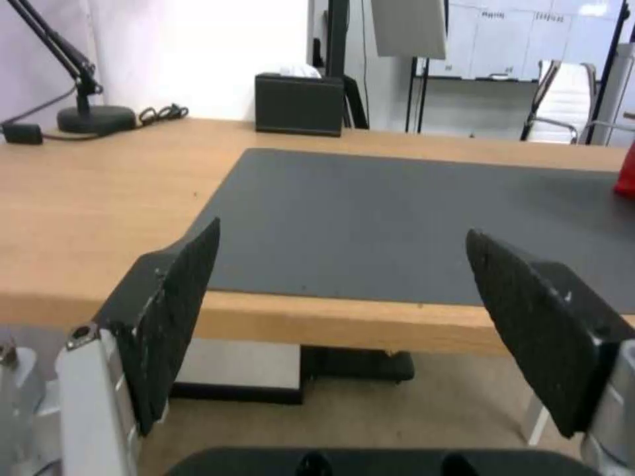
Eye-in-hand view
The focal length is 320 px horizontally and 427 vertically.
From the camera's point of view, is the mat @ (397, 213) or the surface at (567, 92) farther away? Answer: surface at (567, 92)
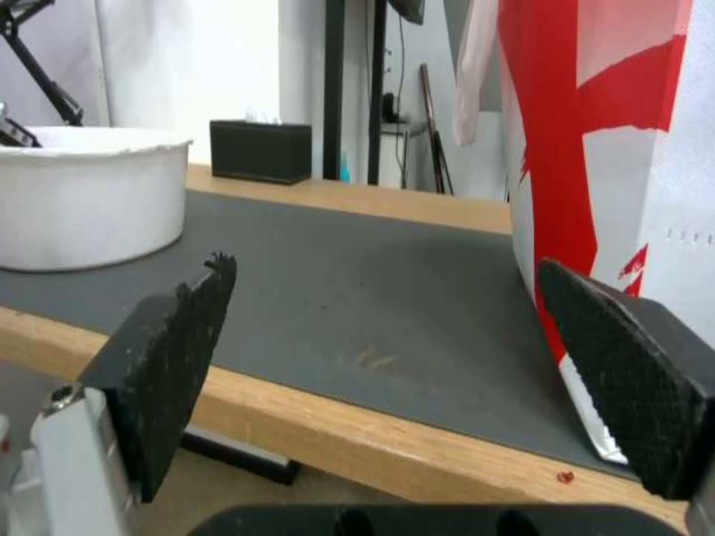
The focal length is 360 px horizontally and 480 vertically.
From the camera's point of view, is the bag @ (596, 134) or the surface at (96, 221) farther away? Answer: surface at (96, 221)
